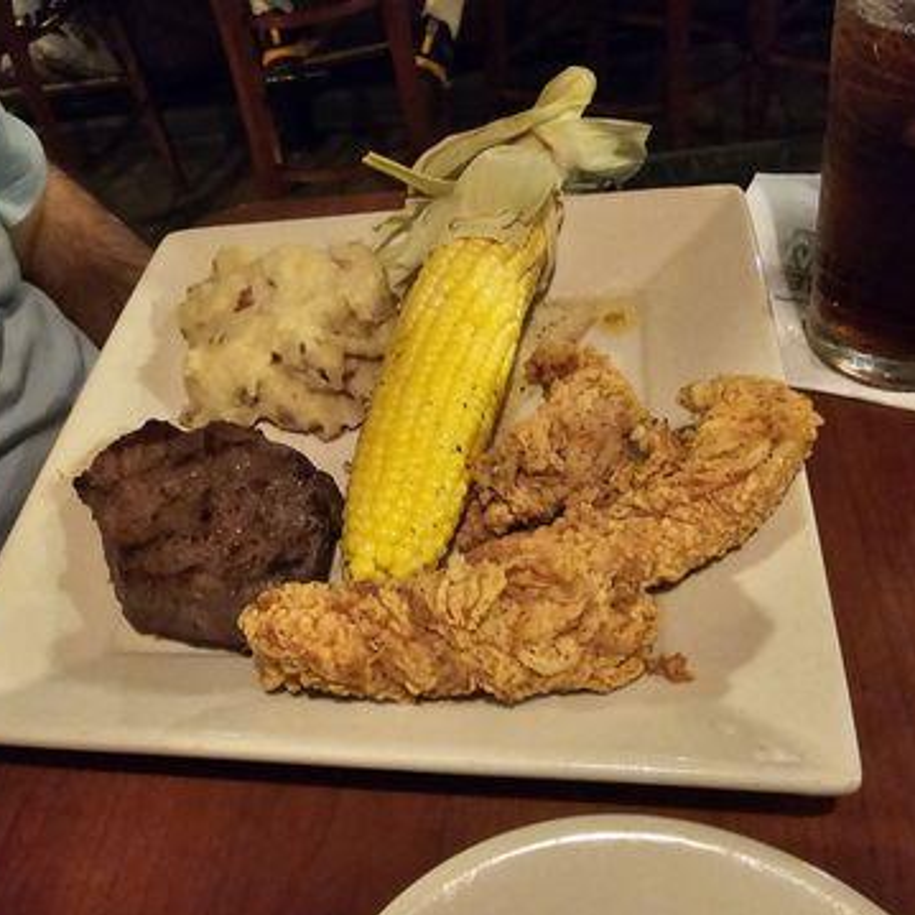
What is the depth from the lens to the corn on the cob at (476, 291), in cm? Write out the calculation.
Opposite edges: (592, 72), (341, 571)
Real size across the view ≈ 22.4 cm
Size in pixels = √((592 - 341)² + (571 - 72)²) = 559 px
Focal length ≈ 1010 px
Distance from the camera = focal length × real size / size in pixels = 1010 × 22.4 / 559 = 40.5 cm
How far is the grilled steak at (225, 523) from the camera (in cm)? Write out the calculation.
Opposite edges: (75, 492), (341, 492)
Real size across the view ≈ 8.9 cm
Size in pixels = 341 - 75 = 266 px
Distance from the camera = focal length × real size / size in pixels = 1010 × 8.9 / 266 = 33.8 cm
